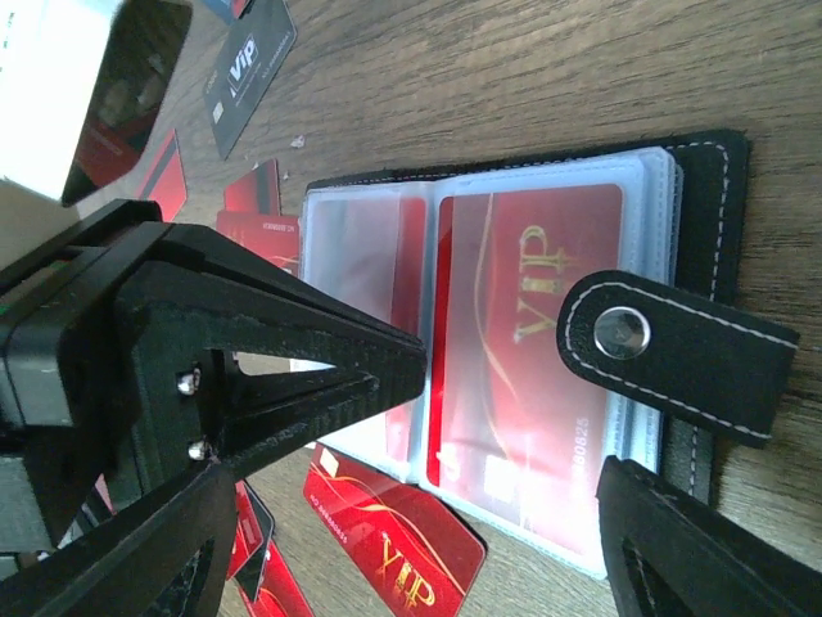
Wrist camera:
If a box is put right beside the red VIP card located at x=415, y=552 on its left-hand side in the picture, is it horizontally closer to the dark grey VIP card located at x=254, y=50 than the red VIP card located at x=415, y=552 is?
yes

The dark grey VIP card located at x=254, y=50 would fall on which page of a book spread, left or right, if the image is printed as-is?
left

